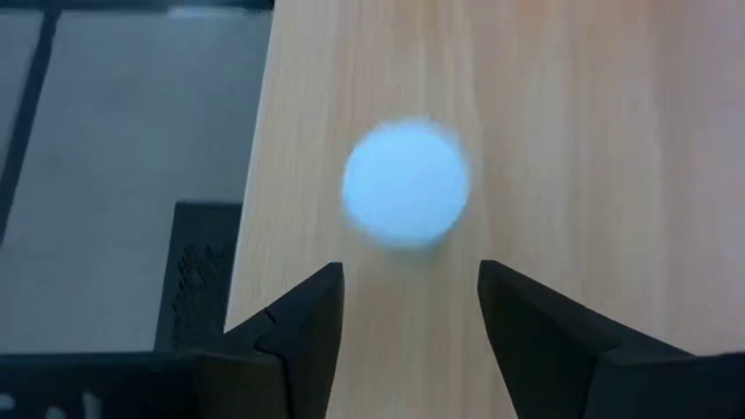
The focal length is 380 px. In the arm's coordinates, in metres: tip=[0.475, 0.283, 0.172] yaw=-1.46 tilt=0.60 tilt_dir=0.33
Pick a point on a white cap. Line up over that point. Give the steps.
White cap: at (405, 199)
Going straight down, the gripper lands at: (415, 282)
Offset right in the picture ≈ 0.001 m
Offset up in the picture ≈ 0.012 m
Picture right, in the arm's axes = (cos(yaw), sin(yaw)) = (cos(-1.46), sin(-1.46)) = (0.111, -0.994)
Picture up, in the arm's axes = (-sin(yaw), cos(yaw)) = (0.994, 0.111)
Move = offset right * picture right + offset up * picture up = 0.001 * (0.111, -0.994) + 0.012 * (0.994, 0.111) = (0.012, 0.000) m
Target = tip + move = (0.475, 0.283) + (0.012, 0.000) = (0.487, 0.283) m
Length of the move = sqrt(0.012^2 + 0.000^2) = 0.012 m
Lined up before the move (within 0.02 m)? 0.012 < 0.02, so yes
